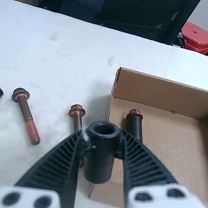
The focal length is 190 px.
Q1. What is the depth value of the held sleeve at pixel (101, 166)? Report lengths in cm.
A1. 12.9 centimeters

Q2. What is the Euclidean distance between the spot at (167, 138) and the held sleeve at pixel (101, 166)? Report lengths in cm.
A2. 20.6 centimeters

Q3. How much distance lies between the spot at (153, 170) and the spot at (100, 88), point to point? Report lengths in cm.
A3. 26.4 centimeters

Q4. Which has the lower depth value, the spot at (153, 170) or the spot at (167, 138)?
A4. The spot at (153, 170)

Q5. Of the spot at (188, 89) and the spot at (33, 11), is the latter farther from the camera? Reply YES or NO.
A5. YES

